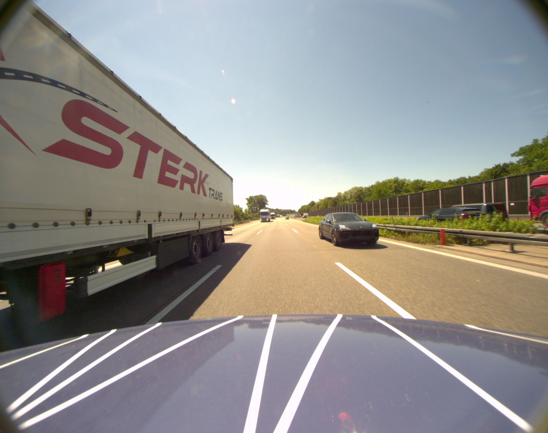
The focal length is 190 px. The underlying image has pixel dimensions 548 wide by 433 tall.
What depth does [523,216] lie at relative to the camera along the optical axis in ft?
33.0

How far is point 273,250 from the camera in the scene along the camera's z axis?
933cm

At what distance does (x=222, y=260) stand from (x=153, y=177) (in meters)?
4.22

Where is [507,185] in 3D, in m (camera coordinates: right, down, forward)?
(27.77, -3.93, 22.96)

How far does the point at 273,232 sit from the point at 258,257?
499 inches

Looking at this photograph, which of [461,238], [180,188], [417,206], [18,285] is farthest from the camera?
[417,206]

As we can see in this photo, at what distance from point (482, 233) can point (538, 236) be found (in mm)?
1684

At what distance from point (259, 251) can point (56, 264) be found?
23.8ft

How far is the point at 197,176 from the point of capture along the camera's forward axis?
667cm

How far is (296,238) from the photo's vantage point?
49.4 ft

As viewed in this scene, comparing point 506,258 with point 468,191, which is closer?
point 506,258

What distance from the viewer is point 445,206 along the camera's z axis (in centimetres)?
3275

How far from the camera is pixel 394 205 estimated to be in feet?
154

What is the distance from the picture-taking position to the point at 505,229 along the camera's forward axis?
303 inches

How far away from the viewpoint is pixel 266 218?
5868 cm

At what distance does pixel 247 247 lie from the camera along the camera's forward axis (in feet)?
35.1

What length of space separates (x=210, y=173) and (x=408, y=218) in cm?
4280

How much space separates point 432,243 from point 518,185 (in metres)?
24.5

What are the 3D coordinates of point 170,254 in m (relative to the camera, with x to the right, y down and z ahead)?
(-2.69, 0.93, 4.96)

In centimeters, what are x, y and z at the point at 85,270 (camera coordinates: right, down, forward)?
(-297, 81, 300)

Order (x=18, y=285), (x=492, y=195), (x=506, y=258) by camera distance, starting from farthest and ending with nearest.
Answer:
(x=492, y=195) > (x=506, y=258) > (x=18, y=285)

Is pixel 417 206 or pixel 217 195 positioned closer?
pixel 217 195

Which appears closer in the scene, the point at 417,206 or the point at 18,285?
the point at 18,285
